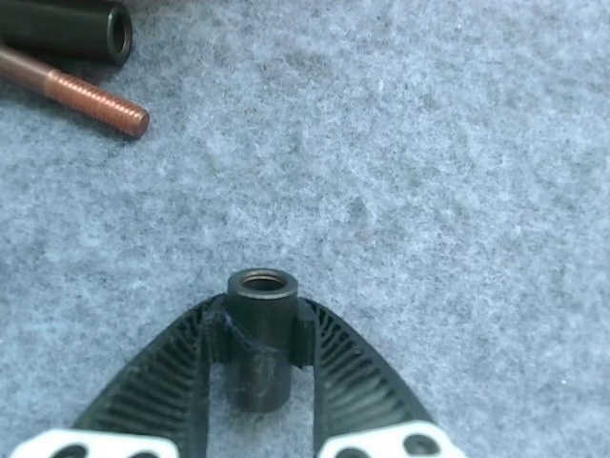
The point at (24, 388) has a depth from the camera of 0.124 m.
The point at (64, 409) lies at roughly 0.123 m from the camera.
Measured in 3D, the distance from the point at (64, 409) to the point at (303, 183) is 0.095 m.
